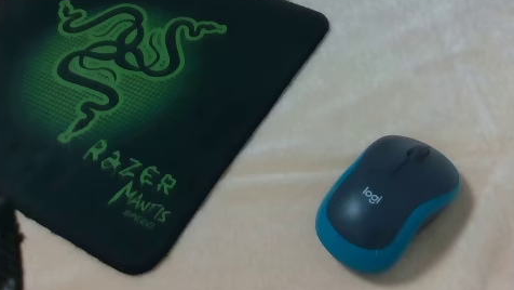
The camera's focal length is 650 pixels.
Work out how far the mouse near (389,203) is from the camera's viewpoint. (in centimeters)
36.6

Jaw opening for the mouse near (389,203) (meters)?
0.052

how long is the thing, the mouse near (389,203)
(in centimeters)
9.0

